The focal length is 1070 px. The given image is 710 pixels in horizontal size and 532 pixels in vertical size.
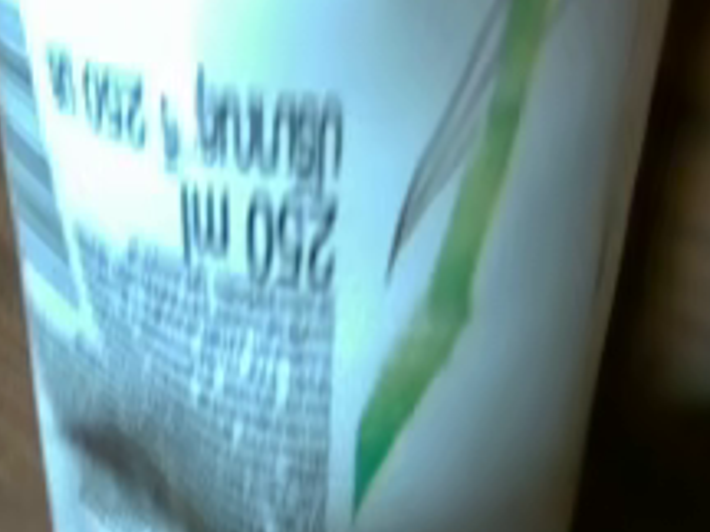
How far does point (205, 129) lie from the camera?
0.060 meters

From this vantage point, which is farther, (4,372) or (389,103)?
(4,372)

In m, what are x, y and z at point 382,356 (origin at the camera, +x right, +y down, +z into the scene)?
(0.001, 0.006, 0.067)

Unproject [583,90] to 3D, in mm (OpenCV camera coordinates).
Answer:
(13, -10, 65)

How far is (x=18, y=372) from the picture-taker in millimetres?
158

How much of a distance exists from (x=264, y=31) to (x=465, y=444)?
3.1cm

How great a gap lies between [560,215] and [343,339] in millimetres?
15

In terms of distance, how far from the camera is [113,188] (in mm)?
65

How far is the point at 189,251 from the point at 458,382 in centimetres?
1.9

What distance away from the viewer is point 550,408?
0.076 m

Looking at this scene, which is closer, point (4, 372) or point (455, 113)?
point (455, 113)

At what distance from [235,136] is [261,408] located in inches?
0.75

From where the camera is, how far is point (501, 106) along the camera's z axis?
0.062 metres

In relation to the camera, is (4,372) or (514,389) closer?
(514,389)

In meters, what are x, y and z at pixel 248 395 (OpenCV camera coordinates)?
(-0.007, 0.008, 0.068)

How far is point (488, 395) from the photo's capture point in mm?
71

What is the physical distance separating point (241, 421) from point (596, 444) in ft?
0.163

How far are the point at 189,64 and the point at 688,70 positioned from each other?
1.96 inches

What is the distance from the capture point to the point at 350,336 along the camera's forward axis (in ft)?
0.216

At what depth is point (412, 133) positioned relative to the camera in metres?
0.060

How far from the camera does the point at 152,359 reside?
2.79 inches
